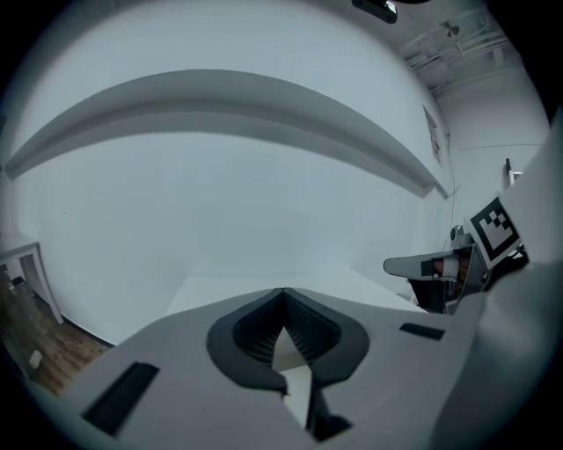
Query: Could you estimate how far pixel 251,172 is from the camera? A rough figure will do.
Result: ~49 cm
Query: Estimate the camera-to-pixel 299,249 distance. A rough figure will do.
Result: ~59 cm
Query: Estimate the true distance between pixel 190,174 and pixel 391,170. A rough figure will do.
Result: ~118 cm
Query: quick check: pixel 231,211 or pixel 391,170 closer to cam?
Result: pixel 231,211
